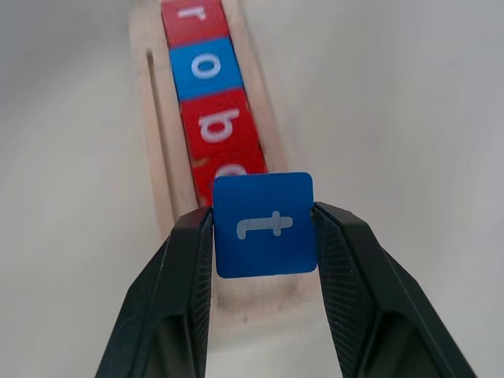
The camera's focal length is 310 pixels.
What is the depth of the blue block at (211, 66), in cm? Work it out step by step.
Actual span: about 3.2 cm
Endpoints: (174, 76), (236, 60)
Apparent span = sqrt((236 - 174)^2 + (76 - 60)^2) = 64 px
Distance from the camera = focal length * actual span / apparent span = 310 * 3.2 / 64 = 15.5 cm
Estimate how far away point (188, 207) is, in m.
0.141
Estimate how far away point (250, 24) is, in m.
0.169
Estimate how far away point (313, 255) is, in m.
0.096
